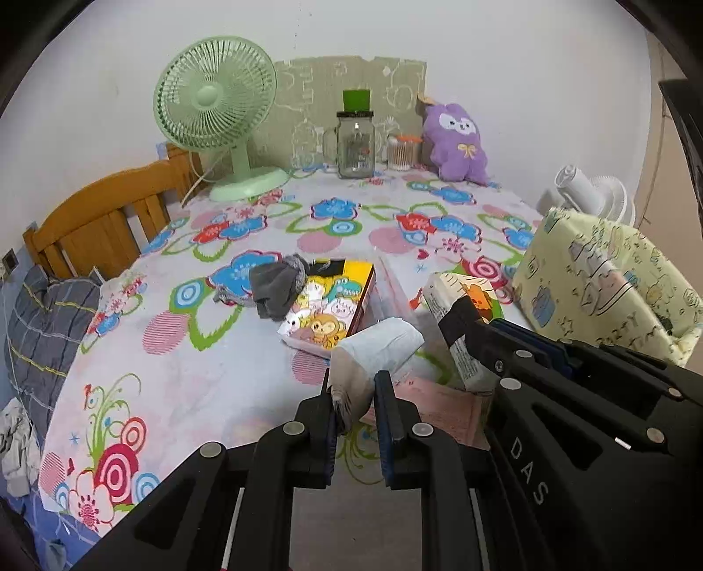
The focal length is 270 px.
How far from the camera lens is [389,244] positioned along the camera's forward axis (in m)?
0.306

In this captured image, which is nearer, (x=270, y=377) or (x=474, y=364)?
(x=474, y=364)

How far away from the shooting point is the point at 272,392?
0.174m

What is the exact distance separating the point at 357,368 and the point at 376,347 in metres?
0.019

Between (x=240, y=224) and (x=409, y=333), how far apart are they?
328mm

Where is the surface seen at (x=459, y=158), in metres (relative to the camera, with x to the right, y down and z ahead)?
(0.219, -0.309, 0.472)

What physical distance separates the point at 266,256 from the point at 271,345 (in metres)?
0.133

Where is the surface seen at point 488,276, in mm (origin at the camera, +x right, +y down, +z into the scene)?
(142, -32, 261)

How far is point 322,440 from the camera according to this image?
0.073 m

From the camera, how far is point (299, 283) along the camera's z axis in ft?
0.684

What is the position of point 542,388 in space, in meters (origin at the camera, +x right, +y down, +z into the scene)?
(0.064, 0.027, 0.072)

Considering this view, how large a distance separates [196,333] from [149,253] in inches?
9.41

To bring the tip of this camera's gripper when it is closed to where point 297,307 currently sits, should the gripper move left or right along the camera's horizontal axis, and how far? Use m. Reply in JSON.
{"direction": "left", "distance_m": 0.041}

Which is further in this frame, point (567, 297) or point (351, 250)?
point (351, 250)

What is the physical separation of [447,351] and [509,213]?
0.341 meters

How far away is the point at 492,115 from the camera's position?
515mm

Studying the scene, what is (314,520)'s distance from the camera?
113mm

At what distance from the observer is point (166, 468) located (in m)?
0.124

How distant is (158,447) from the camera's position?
0.440 ft

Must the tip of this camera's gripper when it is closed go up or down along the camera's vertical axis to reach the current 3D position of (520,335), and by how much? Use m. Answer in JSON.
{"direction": "up", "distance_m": 0.021}

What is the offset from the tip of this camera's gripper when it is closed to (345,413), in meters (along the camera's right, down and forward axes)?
(-0.003, 0.005, -0.035)

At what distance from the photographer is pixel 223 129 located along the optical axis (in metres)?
0.332

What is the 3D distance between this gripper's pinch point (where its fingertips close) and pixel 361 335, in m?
0.021

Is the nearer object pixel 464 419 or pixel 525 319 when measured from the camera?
pixel 464 419

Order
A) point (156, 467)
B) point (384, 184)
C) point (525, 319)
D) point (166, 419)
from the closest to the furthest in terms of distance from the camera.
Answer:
point (156, 467) < point (166, 419) < point (525, 319) < point (384, 184)

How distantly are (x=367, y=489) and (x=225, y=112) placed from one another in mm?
493

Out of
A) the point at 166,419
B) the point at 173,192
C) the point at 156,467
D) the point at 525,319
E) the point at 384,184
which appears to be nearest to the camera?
the point at 156,467
